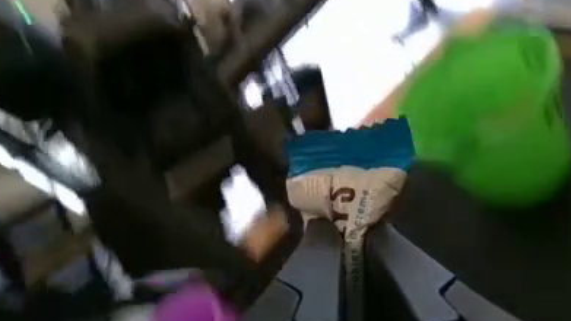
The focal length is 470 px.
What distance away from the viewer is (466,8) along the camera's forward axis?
8.227 feet

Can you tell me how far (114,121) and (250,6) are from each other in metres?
1.039

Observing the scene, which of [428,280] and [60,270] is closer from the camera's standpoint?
[428,280]

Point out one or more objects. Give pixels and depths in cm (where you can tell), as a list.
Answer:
- green bowl (498,115)
- blue-and-white wrapped candy (348,181): 10.4 cm
- purple bowl (189,314): 58.1 cm

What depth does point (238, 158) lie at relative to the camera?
0.247m

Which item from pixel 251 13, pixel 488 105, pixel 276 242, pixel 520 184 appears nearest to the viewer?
pixel 520 184

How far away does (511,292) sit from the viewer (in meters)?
0.430

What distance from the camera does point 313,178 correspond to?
0.107 metres

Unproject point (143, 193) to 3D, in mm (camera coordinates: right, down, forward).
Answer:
(-60, 14, 206)

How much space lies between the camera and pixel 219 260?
19.4cm

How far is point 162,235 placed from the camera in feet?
0.669

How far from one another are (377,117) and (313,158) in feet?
2.218

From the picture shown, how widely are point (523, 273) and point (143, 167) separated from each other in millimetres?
375

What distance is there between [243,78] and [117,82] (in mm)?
816

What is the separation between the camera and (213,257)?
0.640 feet

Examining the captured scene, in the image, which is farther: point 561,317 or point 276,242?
point 276,242

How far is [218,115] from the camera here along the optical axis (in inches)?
9.65

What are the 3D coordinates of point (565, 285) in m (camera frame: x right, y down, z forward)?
(0.247, 0.110, 0.400)
